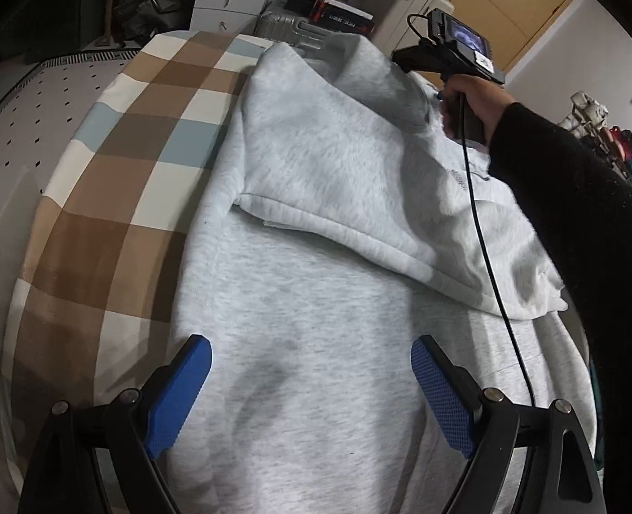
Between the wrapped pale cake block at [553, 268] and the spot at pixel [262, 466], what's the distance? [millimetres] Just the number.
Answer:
Not visible
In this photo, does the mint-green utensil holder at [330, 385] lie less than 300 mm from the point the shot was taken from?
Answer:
Not in the image
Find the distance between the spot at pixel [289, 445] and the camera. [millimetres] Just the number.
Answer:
135
